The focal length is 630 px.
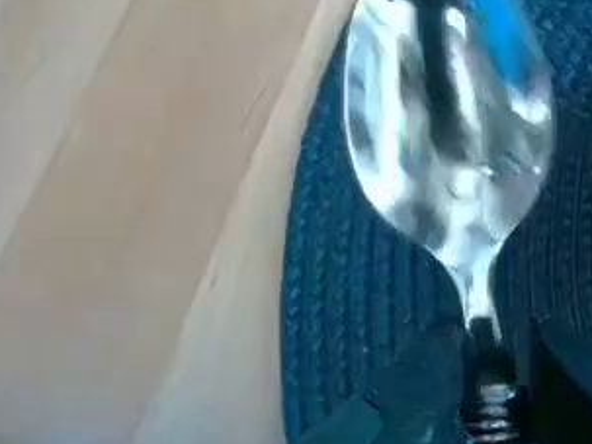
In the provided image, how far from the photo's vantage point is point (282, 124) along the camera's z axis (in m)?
0.157

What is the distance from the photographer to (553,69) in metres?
0.143

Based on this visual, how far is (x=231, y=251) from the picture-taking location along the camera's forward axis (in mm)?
151

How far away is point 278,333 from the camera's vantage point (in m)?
0.143

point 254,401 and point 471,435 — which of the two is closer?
point 471,435

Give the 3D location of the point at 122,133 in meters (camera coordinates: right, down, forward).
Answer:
(-0.041, -0.021, 0.165)

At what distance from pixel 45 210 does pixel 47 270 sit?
0.049 feet

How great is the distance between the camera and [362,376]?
13.4 centimetres

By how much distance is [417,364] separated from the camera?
0.268ft

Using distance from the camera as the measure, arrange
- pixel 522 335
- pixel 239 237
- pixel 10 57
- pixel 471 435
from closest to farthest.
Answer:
pixel 471 435 < pixel 522 335 < pixel 239 237 < pixel 10 57

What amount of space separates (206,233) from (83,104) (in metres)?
0.047

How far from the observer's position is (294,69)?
161mm

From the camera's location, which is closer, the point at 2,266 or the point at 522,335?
the point at 522,335

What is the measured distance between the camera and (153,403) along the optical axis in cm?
14.4

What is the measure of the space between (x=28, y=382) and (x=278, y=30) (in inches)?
3.93

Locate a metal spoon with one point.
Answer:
[452, 92]

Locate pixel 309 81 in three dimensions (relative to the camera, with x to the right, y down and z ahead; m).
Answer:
(0.004, -0.035, 0.159)

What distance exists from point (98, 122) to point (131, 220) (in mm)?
27
